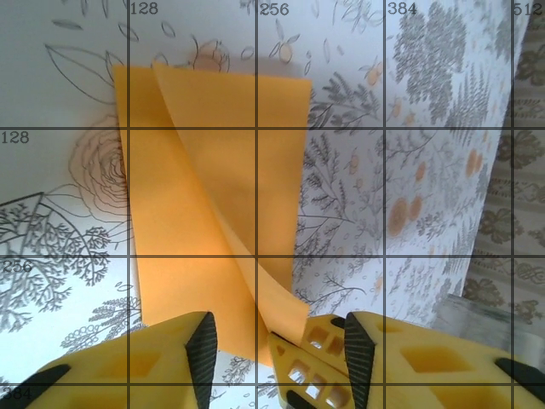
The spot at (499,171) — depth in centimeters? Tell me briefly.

About 60.3 cm.

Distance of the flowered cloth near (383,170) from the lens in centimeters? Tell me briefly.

Looks like 27.7 cm.

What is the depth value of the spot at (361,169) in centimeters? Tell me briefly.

Approximately 25.0 cm.

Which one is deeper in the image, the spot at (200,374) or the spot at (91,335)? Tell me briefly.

That's the spot at (91,335).

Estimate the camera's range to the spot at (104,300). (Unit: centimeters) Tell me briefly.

Around 13.2 cm.

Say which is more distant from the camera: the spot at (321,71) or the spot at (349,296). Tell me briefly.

That would be the spot at (349,296).

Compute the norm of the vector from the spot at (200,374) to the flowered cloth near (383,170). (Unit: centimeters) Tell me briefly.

Close to 23.5 cm.

